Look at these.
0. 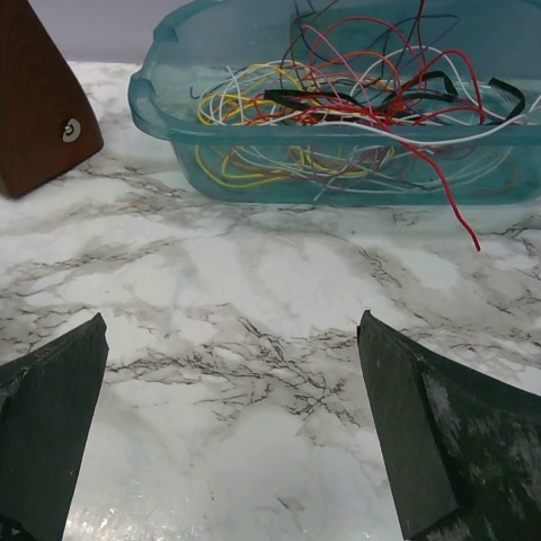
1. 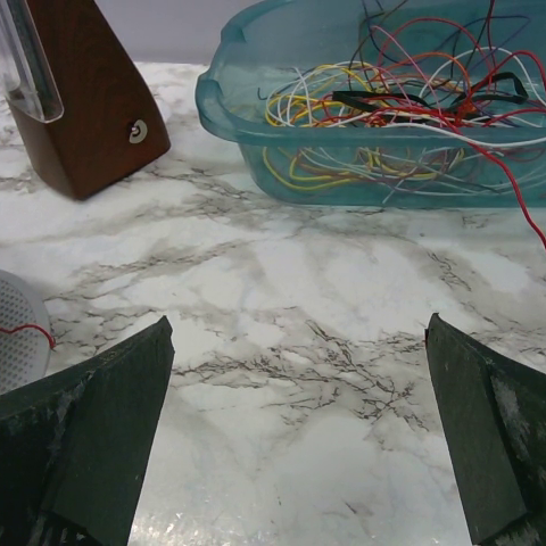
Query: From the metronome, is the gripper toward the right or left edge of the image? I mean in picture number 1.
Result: right
